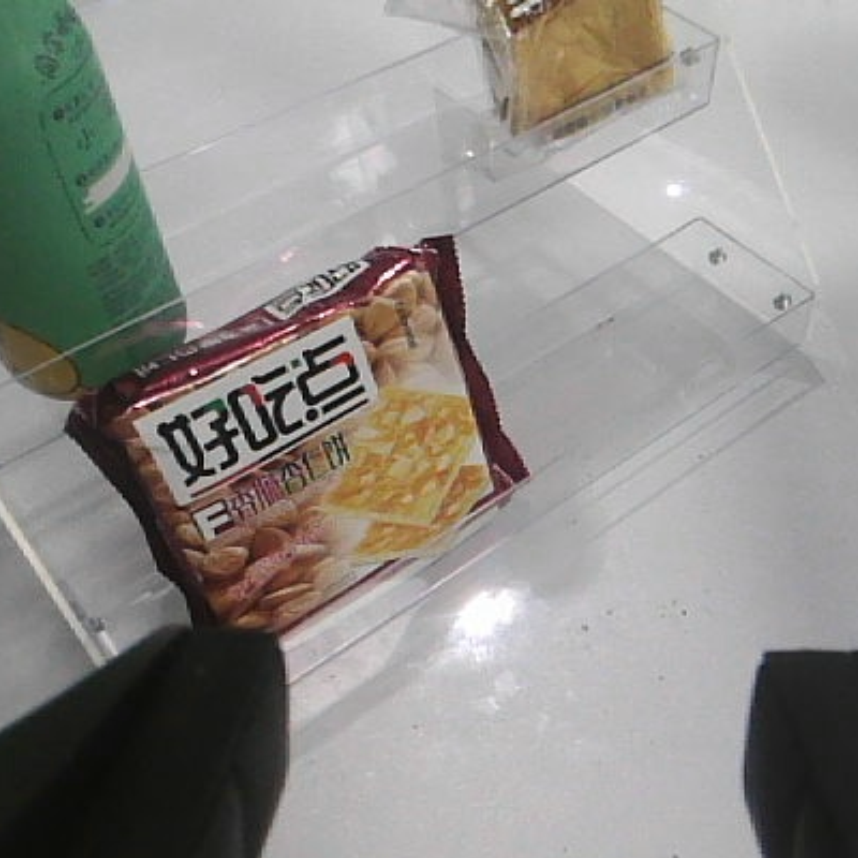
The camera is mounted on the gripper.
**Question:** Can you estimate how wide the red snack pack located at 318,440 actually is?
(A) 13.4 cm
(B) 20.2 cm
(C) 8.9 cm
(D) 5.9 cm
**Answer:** A

